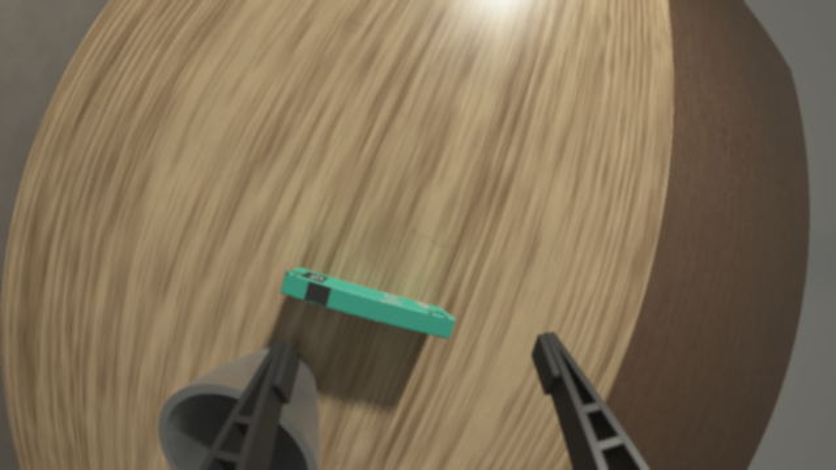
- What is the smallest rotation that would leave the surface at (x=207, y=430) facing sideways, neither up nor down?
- approximately 7 degrees
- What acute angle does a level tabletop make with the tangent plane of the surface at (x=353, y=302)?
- approximately 1 degree
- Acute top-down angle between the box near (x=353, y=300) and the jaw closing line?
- approximately 18 degrees
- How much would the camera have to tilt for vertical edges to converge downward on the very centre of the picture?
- approximately 10 degrees
